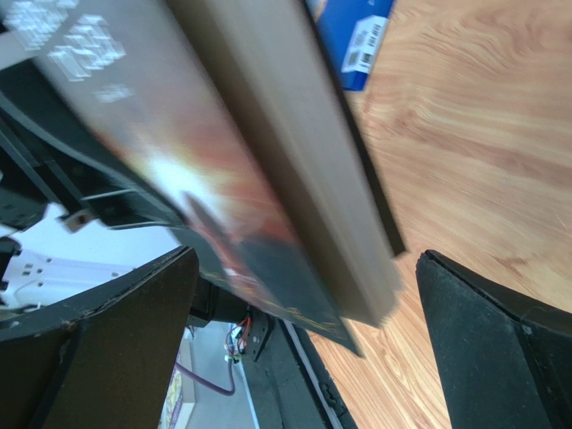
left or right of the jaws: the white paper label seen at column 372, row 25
For the white paper label seen at column 372, row 25, it's right.
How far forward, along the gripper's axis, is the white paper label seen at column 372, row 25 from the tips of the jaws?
41.2 cm.
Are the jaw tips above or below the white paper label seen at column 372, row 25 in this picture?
The jaw tips appear below the white paper label seen at column 372, row 25 in the picture.
